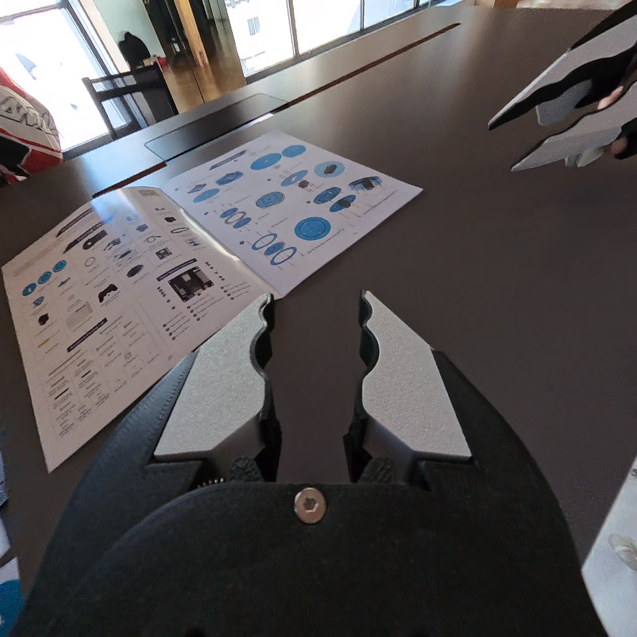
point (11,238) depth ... 34.9cm.
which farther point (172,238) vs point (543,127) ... Point (543,127).
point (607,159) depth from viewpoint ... 30.2cm.
